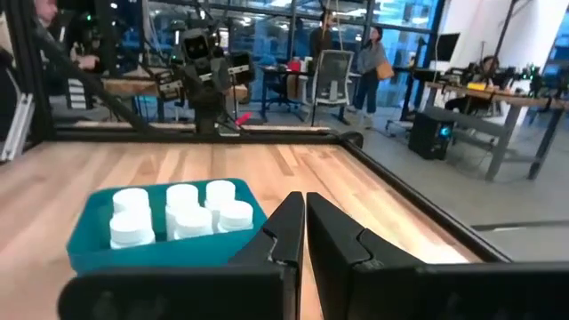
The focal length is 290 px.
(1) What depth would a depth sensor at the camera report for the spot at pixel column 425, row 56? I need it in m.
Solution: 4.2 m
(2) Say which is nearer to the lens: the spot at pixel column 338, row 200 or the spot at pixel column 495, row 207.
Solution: the spot at pixel column 338, row 200
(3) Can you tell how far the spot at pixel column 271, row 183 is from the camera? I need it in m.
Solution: 0.6 m
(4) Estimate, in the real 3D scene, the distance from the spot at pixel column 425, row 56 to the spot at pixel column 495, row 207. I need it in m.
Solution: 2.6 m
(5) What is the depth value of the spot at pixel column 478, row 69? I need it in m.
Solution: 3.4 m
